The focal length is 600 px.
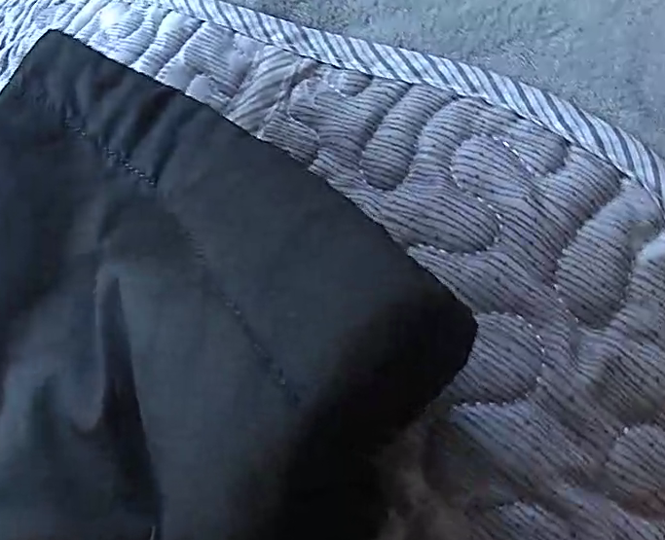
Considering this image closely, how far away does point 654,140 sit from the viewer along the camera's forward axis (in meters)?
0.12

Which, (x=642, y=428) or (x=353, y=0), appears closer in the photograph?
(x=642, y=428)

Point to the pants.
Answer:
(112, 345)

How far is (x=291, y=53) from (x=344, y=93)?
2.7 cm

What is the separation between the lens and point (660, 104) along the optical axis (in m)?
0.12

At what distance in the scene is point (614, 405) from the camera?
0.346 feet

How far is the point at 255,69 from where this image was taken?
179 millimetres

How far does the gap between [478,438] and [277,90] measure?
112 millimetres

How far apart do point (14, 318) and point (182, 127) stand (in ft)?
0.22

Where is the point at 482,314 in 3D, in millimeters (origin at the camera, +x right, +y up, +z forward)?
(32, -8, 125)

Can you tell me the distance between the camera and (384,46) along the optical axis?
0.16 meters

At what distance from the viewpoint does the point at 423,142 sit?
0.477 ft

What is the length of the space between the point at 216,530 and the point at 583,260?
89mm

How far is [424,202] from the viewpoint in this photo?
0.458 feet

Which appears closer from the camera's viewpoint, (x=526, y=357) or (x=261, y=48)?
(x=526, y=357)

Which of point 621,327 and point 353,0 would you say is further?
point 353,0

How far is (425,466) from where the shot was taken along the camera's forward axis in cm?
11.6

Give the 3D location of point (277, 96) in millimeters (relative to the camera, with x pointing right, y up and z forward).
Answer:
(-14, 51, 171)
